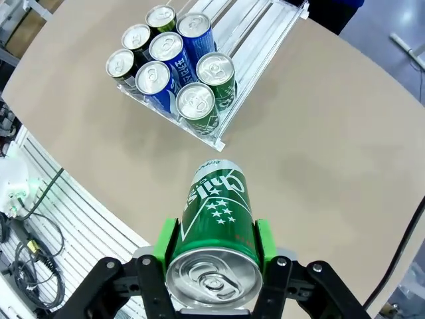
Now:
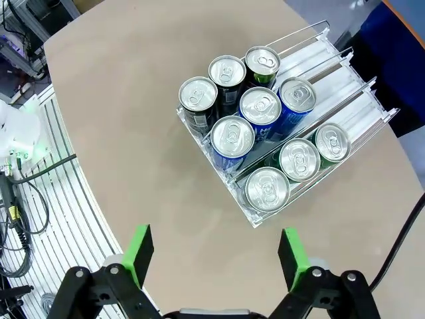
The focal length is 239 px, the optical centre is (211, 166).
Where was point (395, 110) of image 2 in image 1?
[307, 4]
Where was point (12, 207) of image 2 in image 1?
[30, 242]
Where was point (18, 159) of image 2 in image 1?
[19, 199]
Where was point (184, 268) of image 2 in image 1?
[177, 212]
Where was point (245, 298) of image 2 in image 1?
hidden
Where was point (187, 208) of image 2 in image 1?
[158, 160]
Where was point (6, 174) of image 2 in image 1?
[14, 216]
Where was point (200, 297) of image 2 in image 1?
hidden
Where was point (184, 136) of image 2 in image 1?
[134, 105]
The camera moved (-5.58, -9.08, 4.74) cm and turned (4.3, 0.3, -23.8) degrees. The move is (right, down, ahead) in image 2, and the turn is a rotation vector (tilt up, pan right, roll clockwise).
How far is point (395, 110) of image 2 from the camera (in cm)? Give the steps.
Match in image 1: (307, 4)
Lens distortion: too large to triangulate
Depth by eye ≈ 37.8 cm
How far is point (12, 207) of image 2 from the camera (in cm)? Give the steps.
Match in image 1: (30, 242)
Lens distortion: too large to triangulate
Depth by eye ≈ 50.8 cm
